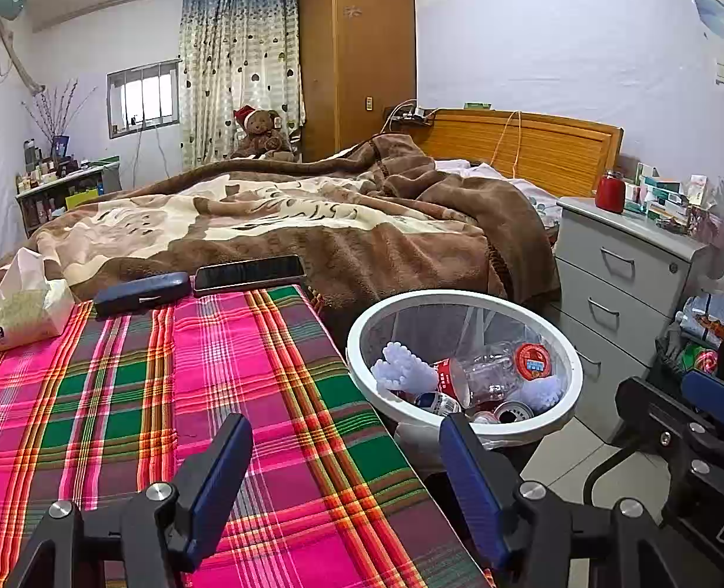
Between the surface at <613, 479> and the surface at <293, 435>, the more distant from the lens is the surface at <613, 479>.
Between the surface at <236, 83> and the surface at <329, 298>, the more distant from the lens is the surface at <236, 83>.
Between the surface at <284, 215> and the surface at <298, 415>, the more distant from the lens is the surface at <284, 215>.
